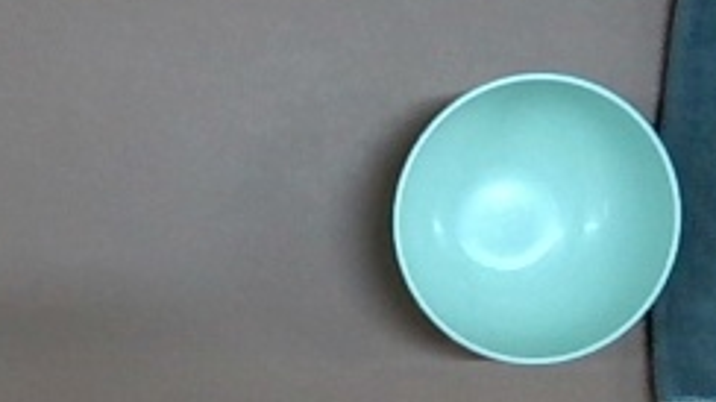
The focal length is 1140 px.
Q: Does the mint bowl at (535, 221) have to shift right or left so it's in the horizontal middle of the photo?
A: left
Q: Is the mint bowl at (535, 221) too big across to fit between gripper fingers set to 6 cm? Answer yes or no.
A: Yes.
